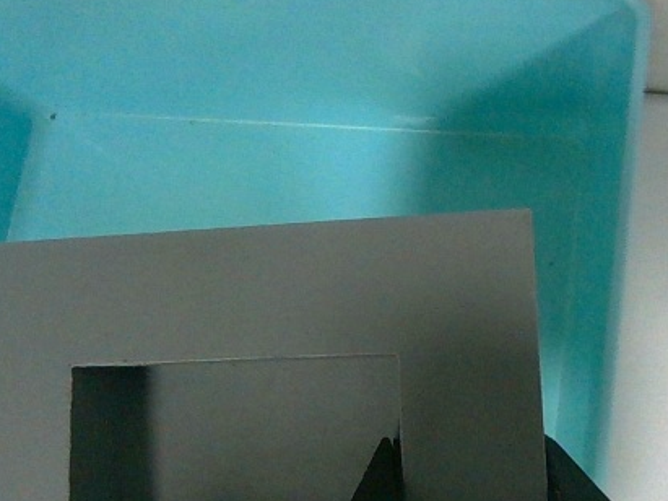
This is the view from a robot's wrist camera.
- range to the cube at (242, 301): 93 millimetres
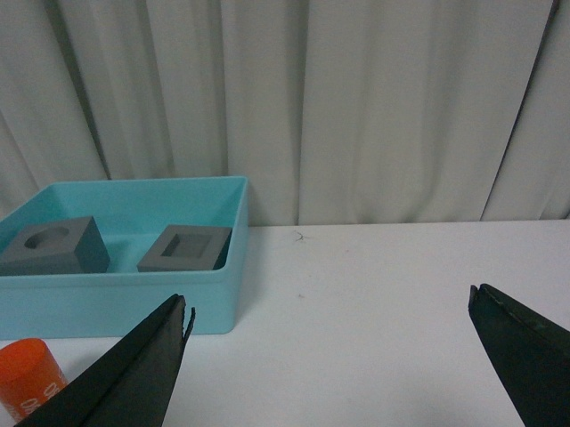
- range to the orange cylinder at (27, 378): 292 millimetres
